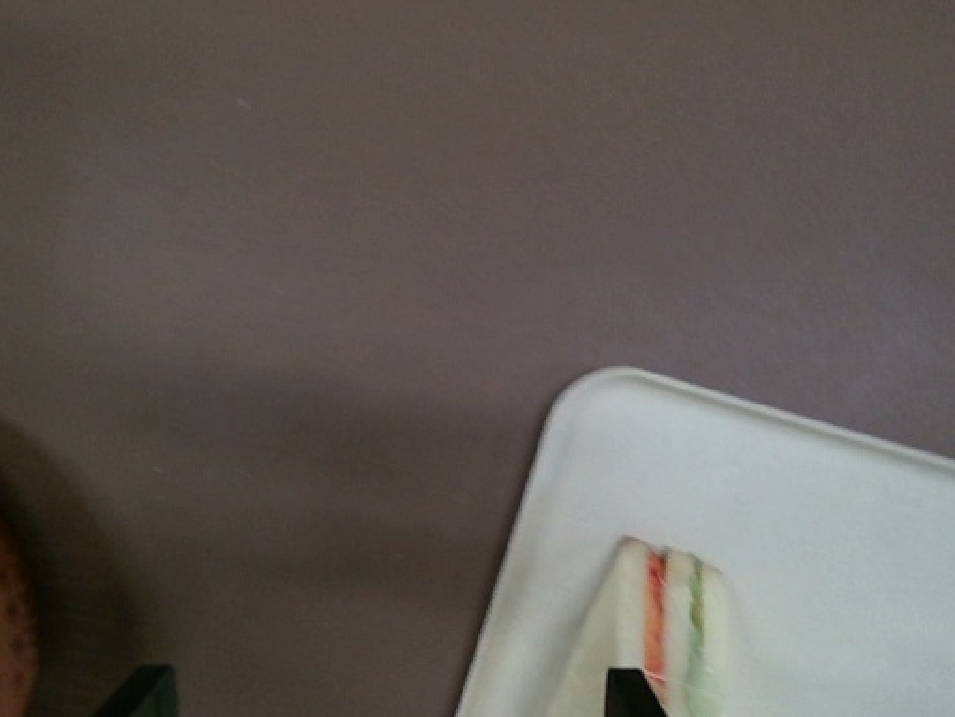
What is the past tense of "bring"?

Brought

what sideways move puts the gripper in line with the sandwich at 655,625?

4.0 inches right.

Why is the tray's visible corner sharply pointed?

It isn't pointed; the tray's visible corner is rounded.

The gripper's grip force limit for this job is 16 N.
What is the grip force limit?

The grip force limit is 16 N.

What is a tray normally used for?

Holding or carrying items

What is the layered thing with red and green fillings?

It is a sandwich made with white bread.

